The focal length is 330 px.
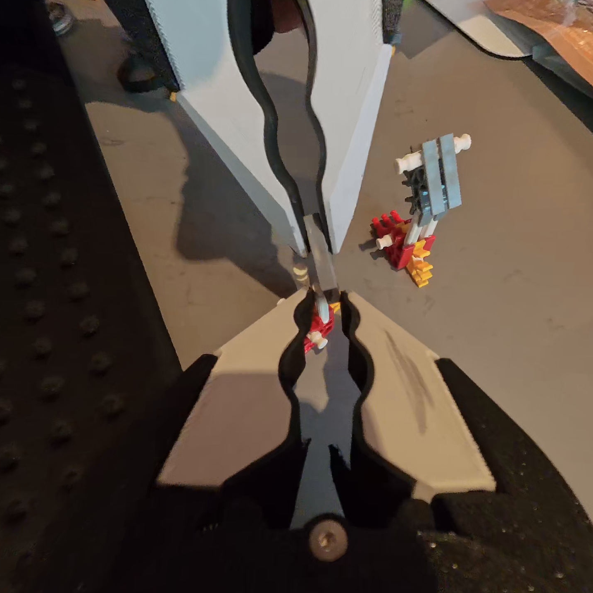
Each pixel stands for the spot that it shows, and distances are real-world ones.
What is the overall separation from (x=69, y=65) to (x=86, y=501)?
356 mm

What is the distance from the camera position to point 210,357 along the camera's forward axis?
0.097 metres

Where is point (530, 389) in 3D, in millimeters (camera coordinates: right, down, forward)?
(121, 48, 153)

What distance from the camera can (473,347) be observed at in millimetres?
166

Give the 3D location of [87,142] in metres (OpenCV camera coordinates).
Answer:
(-0.131, -0.096, 0.244)

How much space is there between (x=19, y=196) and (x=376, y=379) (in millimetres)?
236

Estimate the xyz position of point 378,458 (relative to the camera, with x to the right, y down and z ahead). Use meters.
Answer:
(0.018, 0.034, 0.064)

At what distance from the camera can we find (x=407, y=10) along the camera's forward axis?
300 millimetres

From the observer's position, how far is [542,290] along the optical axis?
17.5 cm

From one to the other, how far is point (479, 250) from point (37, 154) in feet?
0.900

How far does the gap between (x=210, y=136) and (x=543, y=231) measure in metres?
0.194

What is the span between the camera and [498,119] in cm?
23.5

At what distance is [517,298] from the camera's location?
6.88 inches

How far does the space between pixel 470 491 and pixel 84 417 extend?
0.162 m

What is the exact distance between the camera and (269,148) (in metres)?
0.115

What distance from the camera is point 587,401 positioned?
146 mm

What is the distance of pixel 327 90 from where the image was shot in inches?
4.04

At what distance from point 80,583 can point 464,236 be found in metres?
0.215
